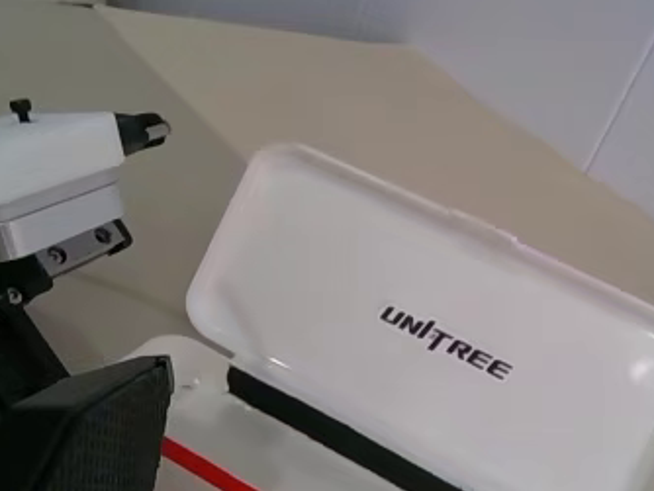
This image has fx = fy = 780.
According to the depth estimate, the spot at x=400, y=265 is 276mm from the camera.
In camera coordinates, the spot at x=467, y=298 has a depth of 269mm.
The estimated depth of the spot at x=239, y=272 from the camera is 288mm.
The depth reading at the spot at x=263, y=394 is 299mm.
